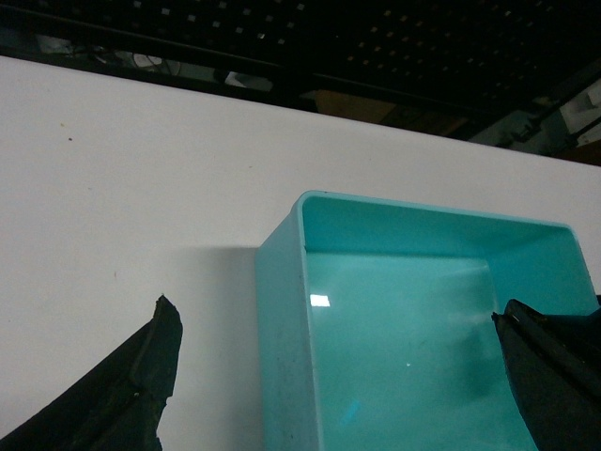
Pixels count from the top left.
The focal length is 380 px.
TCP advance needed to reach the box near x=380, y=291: 20.9 centimeters
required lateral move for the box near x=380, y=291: right
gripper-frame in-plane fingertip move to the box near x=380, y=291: right by 6.0 centimeters, down by 16.0 centimeters
